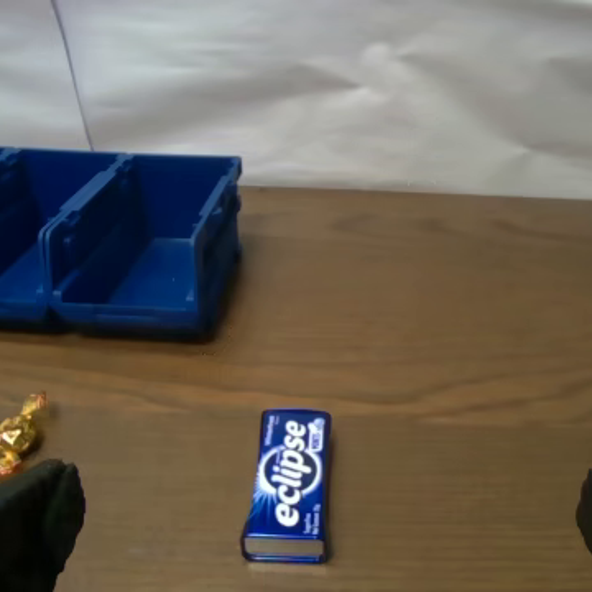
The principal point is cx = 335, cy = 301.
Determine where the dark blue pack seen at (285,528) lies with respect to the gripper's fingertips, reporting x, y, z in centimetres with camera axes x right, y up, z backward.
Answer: [-2.3, -7.2, -14.3]
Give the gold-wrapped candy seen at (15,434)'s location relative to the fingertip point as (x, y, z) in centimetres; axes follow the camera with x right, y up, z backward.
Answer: [-17.3, -4.2, -19.0]
